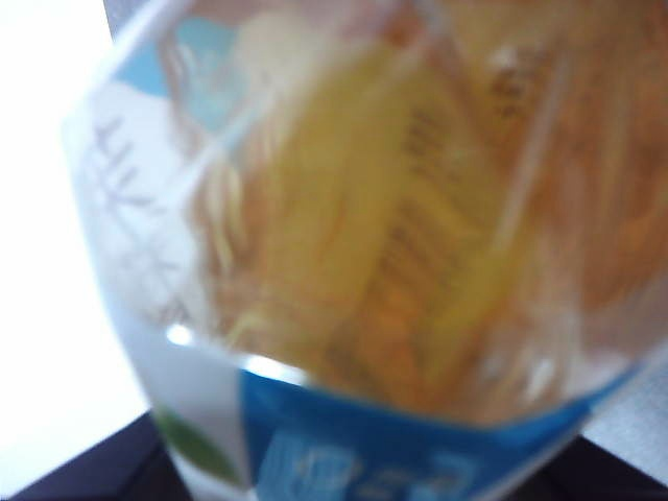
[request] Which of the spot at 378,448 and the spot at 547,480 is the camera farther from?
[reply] spot at 378,448
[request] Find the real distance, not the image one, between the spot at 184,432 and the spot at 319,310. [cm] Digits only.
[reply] 17.6
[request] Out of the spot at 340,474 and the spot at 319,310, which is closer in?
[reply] spot at 340,474
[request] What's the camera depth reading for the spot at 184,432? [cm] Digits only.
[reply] 8.6
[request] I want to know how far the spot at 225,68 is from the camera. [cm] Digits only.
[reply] 30.5
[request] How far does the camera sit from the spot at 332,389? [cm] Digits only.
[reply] 23.4
